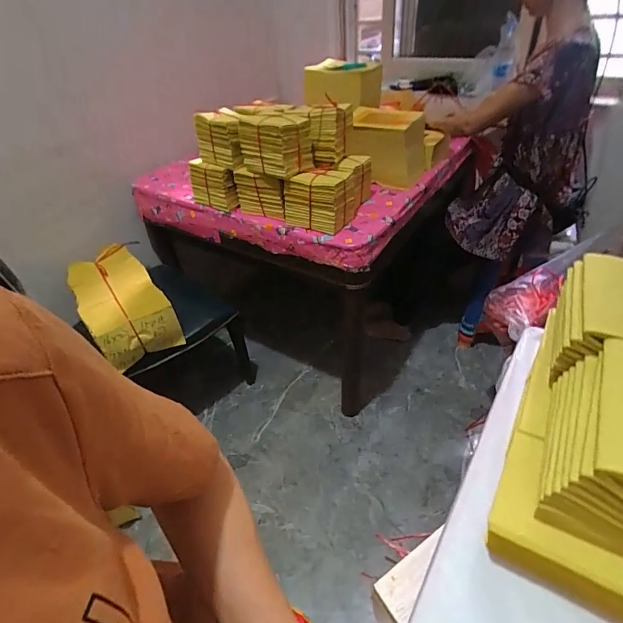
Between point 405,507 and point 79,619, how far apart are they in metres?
1.36

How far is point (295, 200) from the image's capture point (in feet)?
3.79

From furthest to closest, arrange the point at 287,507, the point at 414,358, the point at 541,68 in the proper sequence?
1. the point at 414,358
2. the point at 287,507
3. the point at 541,68

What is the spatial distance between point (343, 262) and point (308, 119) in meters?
0.41

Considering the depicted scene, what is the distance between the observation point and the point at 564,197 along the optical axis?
1.33 m

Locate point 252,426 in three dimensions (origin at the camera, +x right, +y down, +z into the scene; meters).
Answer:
(-0.244, 0.473, 1.633)

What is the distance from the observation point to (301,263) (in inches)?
48.85

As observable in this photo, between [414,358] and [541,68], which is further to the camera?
[414,358]

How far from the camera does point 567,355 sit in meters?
0.45

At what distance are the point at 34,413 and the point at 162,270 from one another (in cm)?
180.3

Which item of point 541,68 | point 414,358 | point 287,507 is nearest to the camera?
point 541,68

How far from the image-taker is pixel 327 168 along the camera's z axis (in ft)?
3.88

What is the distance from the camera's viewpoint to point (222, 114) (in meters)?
1.20

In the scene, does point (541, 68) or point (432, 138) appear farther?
point (432, 138)

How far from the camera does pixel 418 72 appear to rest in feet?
5.97

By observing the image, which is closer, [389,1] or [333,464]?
[333,464]

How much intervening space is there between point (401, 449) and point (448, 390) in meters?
0.36

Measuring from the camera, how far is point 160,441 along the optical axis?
240mm

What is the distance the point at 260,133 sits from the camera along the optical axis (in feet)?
3.54

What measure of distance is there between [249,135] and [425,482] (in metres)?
1.26

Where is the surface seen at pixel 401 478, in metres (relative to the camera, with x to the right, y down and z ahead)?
(0.321, 0.594, 1.415)

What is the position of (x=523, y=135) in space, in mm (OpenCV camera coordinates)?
(653, -540, 1221)

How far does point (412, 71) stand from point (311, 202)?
3.828 ft
